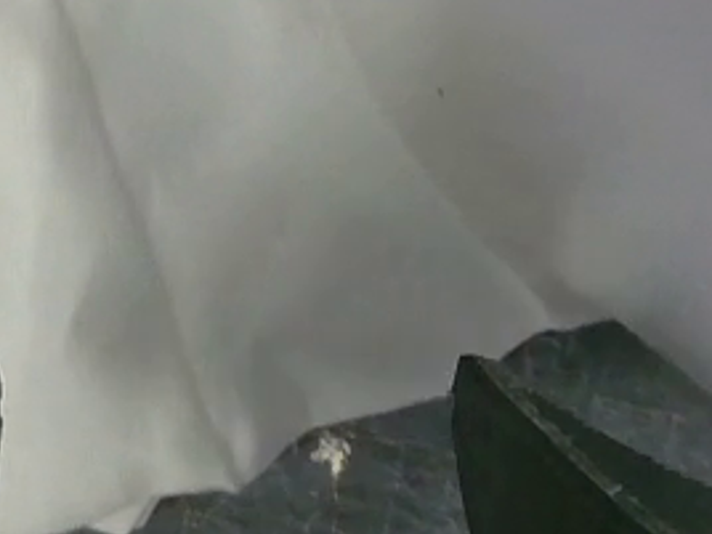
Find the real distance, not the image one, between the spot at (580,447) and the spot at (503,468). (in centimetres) 1.6 cm
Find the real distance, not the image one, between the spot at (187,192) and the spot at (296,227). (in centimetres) 1.9 cm
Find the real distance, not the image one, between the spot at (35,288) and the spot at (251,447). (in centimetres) 4.7 cm
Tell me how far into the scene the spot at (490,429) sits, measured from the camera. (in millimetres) 130 mm
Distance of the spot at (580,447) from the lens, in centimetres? 11.1 cm
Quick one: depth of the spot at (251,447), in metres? 0.178 m
